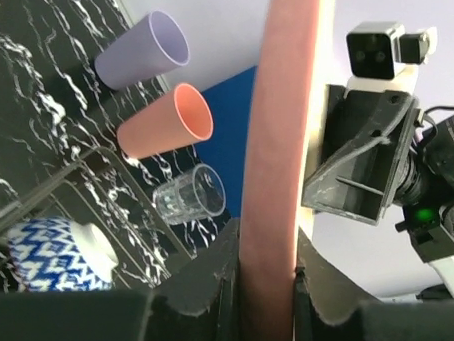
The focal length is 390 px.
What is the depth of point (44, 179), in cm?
46.1
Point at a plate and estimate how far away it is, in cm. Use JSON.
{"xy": [297, 81], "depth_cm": 9.3}
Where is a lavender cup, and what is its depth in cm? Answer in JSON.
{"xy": [146, 49], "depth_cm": 54.8}
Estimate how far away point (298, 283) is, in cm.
9.4
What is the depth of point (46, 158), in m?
0.473
